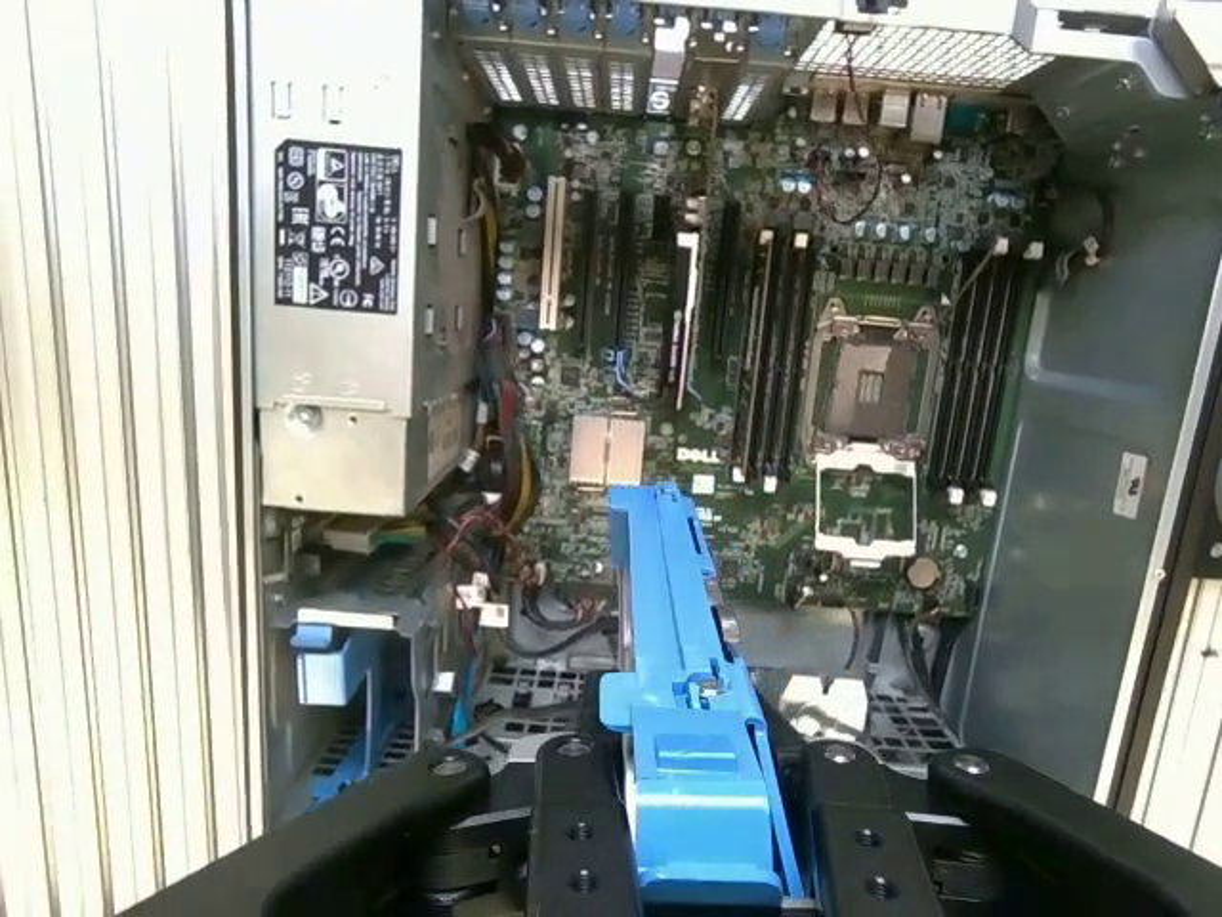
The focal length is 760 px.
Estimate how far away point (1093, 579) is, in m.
0.39
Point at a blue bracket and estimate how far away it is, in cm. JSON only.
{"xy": [707, 812], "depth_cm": 9.7}
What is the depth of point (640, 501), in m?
0.24
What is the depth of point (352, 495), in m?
0.33
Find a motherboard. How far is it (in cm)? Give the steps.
Location: (760, 316)
Opposite edges: (752, 599), (781, 113)
Size in pixels = √((781 - 752)² + (599 - 113)²) = 487 px
Real size ≈ 29.8 cm
Distance = focal length × real size / size in pixels = 760 × 29.8 / 487 = 46.5 cm
